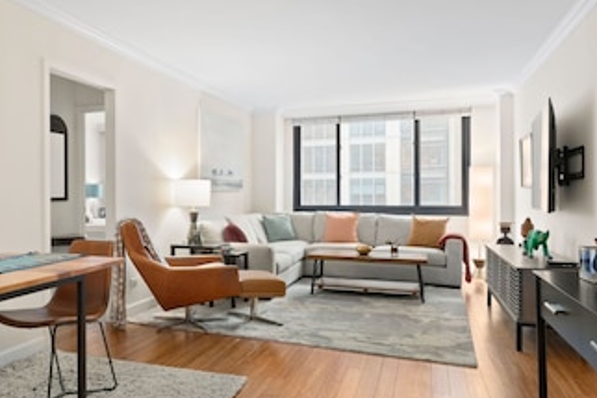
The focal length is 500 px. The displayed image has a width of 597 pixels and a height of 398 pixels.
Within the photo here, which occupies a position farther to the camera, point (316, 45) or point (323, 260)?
point (323, 260)

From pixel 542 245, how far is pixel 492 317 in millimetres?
967

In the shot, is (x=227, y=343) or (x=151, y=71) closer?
(x=227, y=343)

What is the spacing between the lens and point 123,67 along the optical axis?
4344 mm

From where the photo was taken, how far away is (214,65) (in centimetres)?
518

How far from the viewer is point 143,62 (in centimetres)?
464

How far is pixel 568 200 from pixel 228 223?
3353mm

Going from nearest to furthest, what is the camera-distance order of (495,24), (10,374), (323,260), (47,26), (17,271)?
1. (17,271)
2. (10,374)
3. (47,26)
4. (495,24)
5. (323,260)

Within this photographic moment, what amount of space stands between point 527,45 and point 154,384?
4347 millimetres

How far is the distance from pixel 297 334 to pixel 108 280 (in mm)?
1762

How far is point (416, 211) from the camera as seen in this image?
7.79 metres

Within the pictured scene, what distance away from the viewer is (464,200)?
7.66 meters

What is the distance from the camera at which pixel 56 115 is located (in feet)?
17.8

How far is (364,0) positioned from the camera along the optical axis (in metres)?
3.62

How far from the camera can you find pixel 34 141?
3.22m

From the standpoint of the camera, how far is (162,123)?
506 cm

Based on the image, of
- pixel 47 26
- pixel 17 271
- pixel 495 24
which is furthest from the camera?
pixel 495 24

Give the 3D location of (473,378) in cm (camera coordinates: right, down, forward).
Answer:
(100, 107, 323)

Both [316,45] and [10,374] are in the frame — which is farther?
[316,45]

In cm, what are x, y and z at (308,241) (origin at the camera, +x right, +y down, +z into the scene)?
(9, 61, 737)

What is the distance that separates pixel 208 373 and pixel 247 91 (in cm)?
424

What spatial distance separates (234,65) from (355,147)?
3.26 metres

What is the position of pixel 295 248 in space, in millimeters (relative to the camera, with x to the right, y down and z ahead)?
(-84, 618, 6301)
